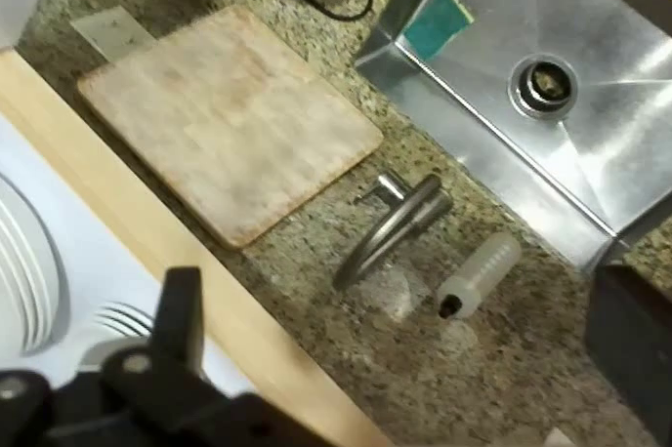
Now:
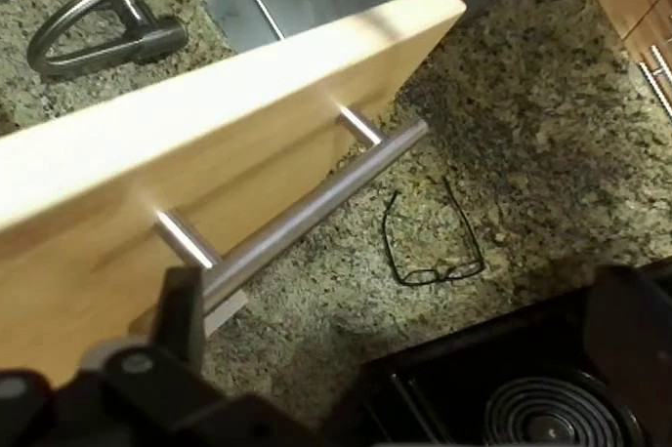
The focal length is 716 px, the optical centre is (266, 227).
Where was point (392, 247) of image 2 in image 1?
out of view
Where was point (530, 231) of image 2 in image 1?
out of view
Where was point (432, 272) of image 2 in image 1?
out of view
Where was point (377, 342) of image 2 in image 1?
out of view
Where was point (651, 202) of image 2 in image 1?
out of view
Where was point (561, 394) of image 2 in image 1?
out of view
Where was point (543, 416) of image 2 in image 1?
out of view
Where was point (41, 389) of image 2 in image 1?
on the gripper
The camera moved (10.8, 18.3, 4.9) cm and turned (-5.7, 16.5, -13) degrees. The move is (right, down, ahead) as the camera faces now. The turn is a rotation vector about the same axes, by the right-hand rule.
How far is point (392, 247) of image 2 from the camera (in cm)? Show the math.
Same point in image 1: out of view, so can't triangulate
Estimated depth: about 113.2 cm
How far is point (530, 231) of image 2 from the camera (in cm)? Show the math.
Same point in image 1: out of view, so can't triangulate
Estimated depth: about 100.4 cm
